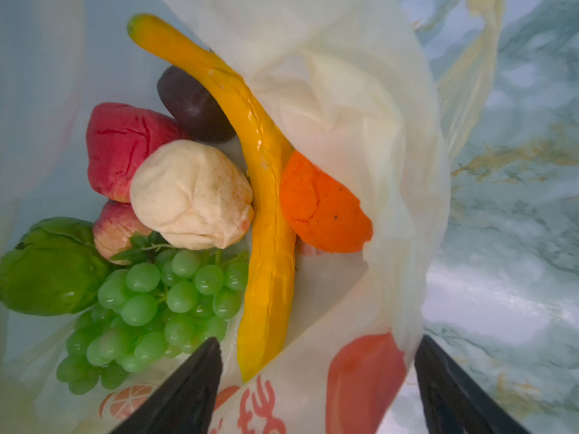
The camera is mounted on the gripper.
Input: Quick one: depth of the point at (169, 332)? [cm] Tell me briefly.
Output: Roughly 16.7 cm from the viewpoint.
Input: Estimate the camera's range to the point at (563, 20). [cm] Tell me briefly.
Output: That's 13.2 cm.
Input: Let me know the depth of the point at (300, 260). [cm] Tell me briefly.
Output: Looks like 17.5 cm.
